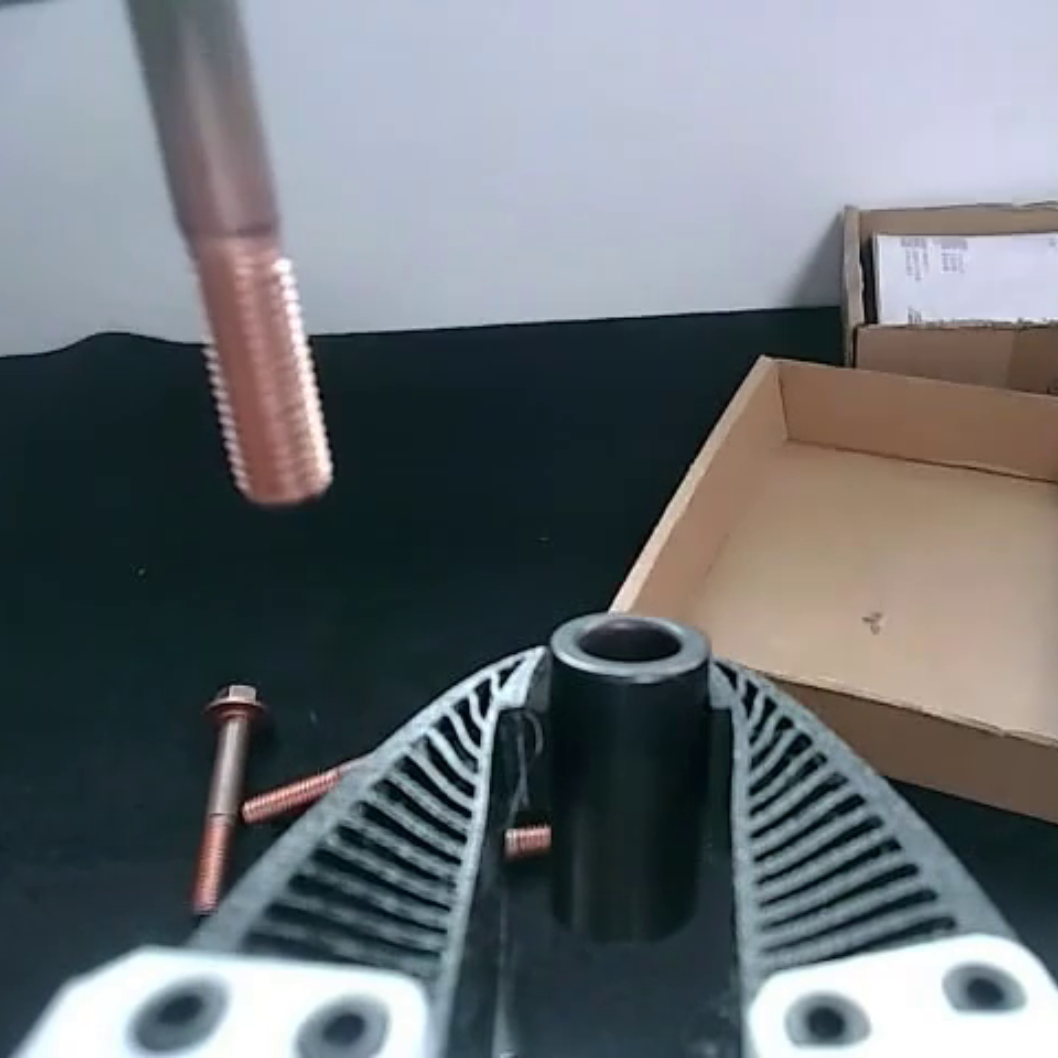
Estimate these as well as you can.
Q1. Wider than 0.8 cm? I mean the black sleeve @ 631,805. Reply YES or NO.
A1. YES.

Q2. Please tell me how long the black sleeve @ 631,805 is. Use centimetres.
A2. 4.1 cm or so.

